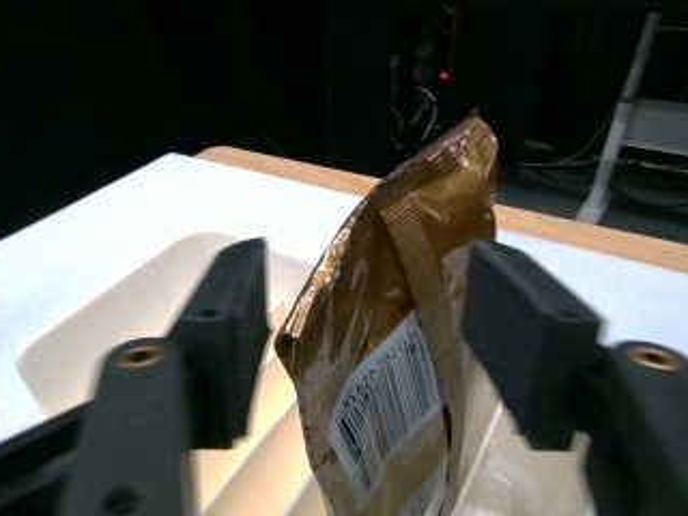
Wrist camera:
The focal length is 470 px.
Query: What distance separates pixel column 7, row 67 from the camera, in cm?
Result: About 95.1 cm.
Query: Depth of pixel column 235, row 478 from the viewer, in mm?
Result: 181 mm from the camera.
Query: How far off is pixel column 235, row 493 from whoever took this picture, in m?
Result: The camera is 0.180 m from pixel column 235, row 493.
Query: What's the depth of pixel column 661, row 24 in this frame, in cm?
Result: Roughly 136.3 cm from the viewpoint.
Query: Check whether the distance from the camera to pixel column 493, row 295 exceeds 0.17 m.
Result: no
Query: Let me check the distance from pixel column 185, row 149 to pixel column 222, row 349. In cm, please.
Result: About 147.2 cm apart.
